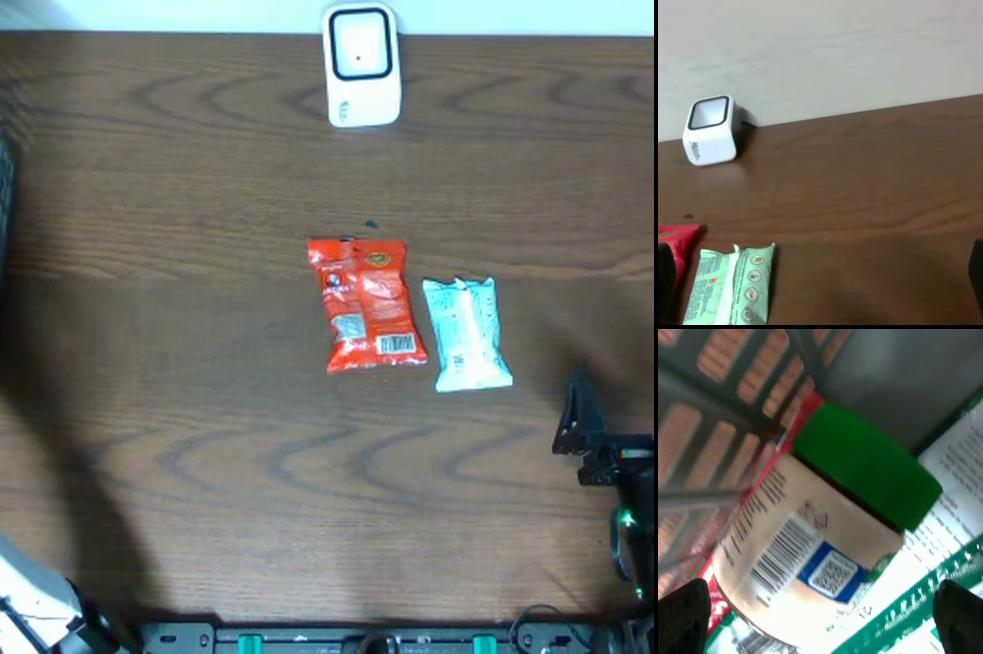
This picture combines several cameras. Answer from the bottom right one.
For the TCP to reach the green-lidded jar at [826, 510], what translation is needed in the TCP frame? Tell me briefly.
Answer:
Move 0.3 cm to the right, 2.3 cm up and 1.5 cm forward.
